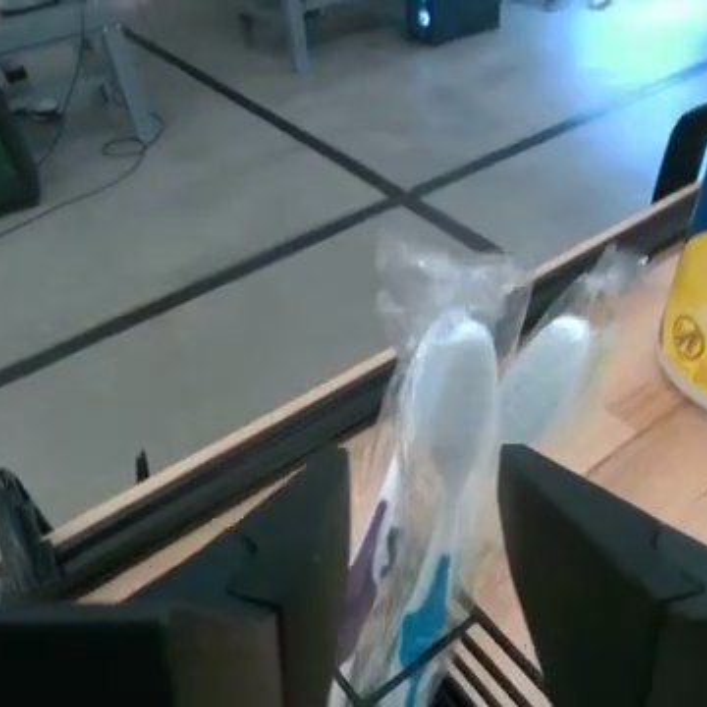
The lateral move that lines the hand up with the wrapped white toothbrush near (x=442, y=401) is 0.5 cm to the right.
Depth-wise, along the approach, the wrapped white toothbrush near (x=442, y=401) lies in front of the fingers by 3.0 cm.
